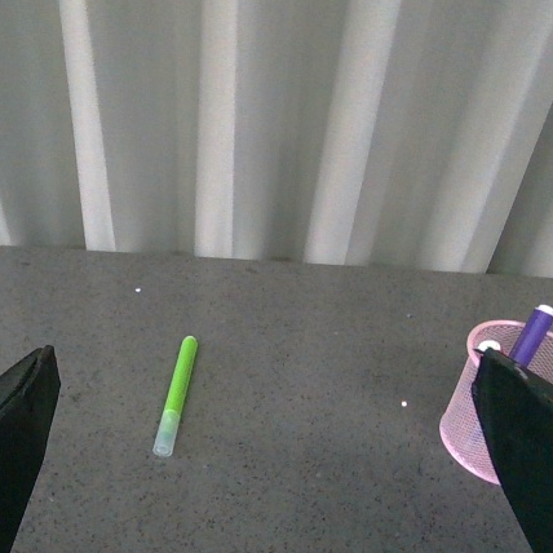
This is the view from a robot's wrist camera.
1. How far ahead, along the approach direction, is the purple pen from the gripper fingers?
Approx. 17.4 centimetres.
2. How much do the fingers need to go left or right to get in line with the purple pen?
Estimate: 19.1 centimetres to the right.
